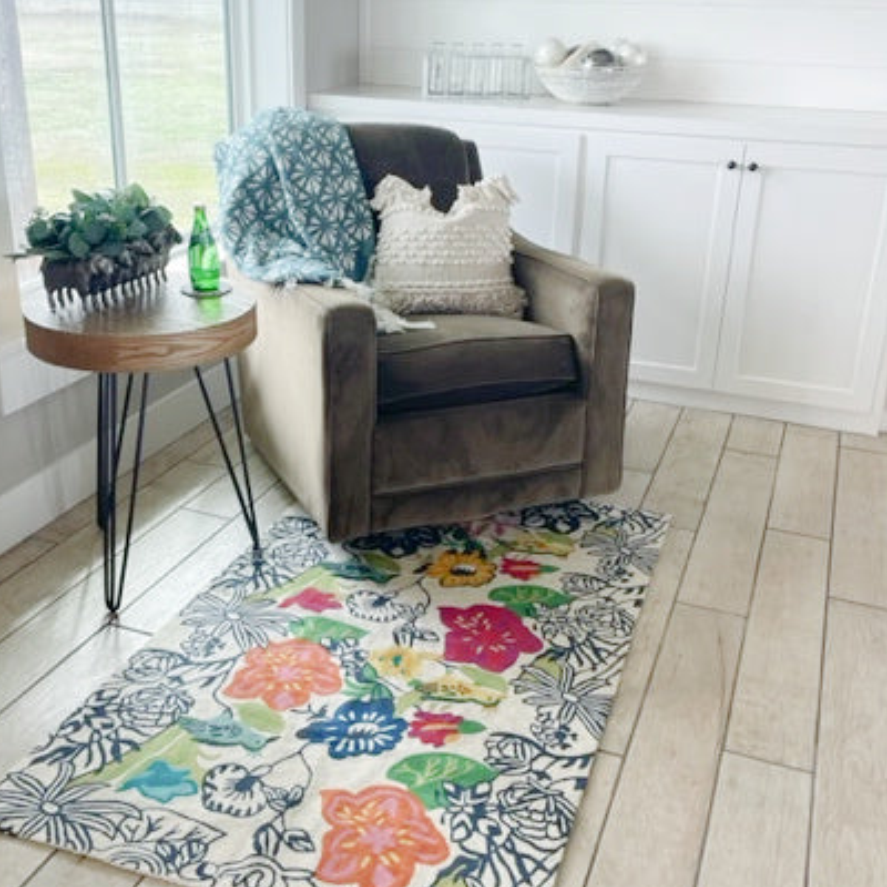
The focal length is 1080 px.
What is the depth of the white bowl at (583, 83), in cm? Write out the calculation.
Endpoints: (539, 82), (641, 82)
True size ≈ 31.7 cm
Size in the image = 641 - 539 = 102 px
Distance = focal length × true size / size in the image = 1080 × 31.7 / 102 = 335.6 cm
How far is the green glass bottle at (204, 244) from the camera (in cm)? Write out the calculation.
Endpoints: (200, 205), (206, 293)
True size ≈ 19.2 cm
Size in the image = √((206 - 200)² + (293 - 205)²) = 88 px
Distance = focal length × true size / size in the image = 1080 × 19.2 / 88 = 235.6 cm
